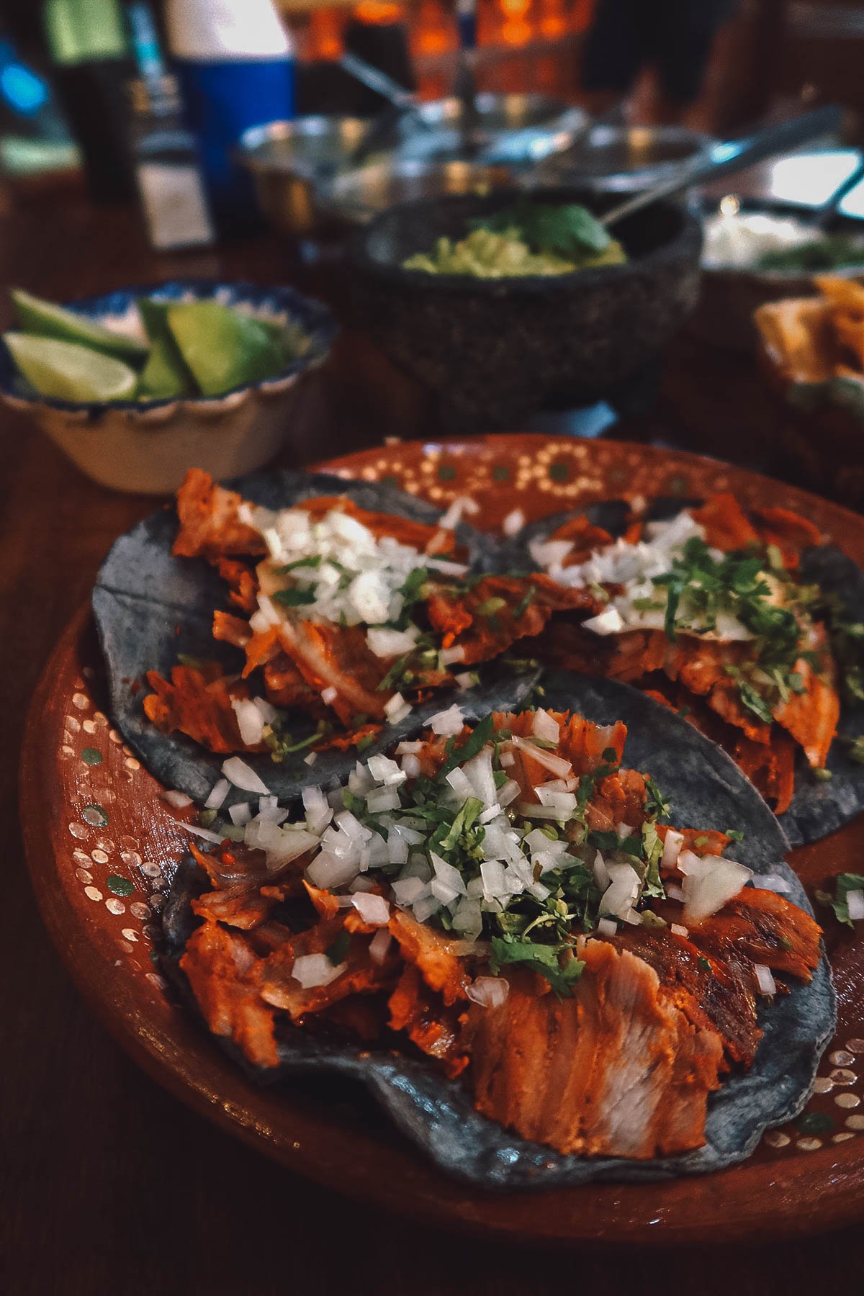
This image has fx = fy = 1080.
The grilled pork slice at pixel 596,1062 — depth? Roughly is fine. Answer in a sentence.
The distance between the lens and the grilled pork slice at pixel 596,1062 is 21 centimeters.
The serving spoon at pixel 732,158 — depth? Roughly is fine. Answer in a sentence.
The distance between the lens and the serving spoon at pixel 732,158 is 40 centimeters.
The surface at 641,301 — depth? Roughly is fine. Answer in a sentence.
The distance between the lens and the surface at 641,301 is 35 centimeters.
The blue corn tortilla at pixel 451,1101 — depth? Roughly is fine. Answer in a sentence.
The distance between the lens and the blue corn tortilla at pixel 451,1101 is 21 centimeters.
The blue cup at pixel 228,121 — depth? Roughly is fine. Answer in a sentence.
The distance between the lens and the blue cup at pixel 228,121 is 60 centimeters.
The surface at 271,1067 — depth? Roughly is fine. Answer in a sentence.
The distance between the lens and the surface at 271,1067 is 20 centimeters.
